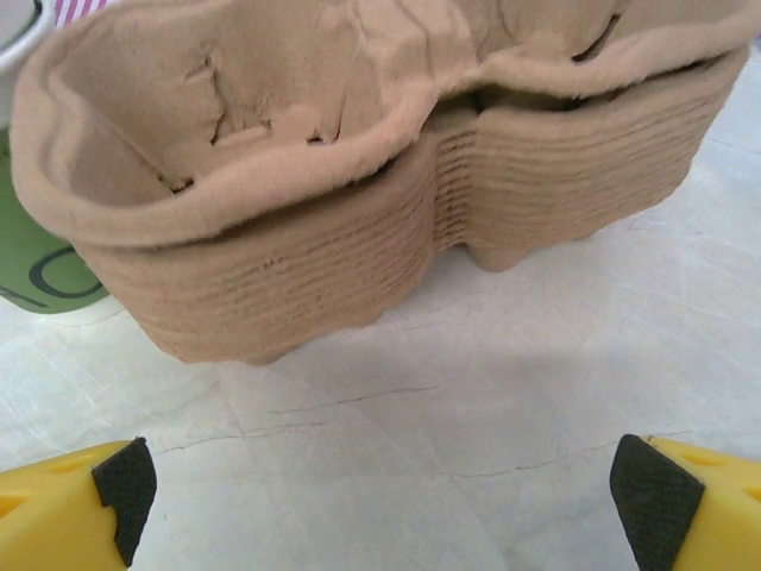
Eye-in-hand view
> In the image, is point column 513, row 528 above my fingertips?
no
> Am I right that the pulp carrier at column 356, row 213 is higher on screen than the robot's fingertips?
yes
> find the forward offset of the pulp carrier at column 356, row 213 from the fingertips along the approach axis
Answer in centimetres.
4.1
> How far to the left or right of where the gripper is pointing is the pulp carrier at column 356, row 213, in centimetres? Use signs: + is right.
-0.6
